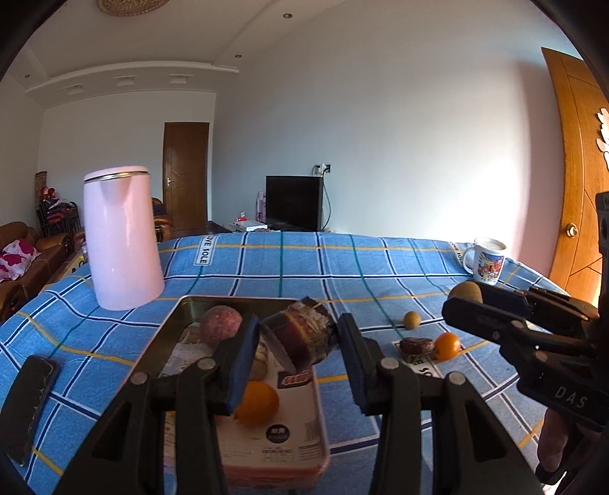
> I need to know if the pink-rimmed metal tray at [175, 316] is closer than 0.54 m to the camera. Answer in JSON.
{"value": true}
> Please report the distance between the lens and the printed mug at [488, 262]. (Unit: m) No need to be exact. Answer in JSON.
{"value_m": 0.41}
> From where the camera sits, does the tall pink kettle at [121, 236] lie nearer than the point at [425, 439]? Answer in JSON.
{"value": false}
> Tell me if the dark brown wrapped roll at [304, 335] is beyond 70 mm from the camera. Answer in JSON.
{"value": true}
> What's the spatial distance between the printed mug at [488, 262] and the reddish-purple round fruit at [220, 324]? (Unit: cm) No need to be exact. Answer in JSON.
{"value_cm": 56}
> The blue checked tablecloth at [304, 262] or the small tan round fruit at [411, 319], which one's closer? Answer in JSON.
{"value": "small tan round fruit"}
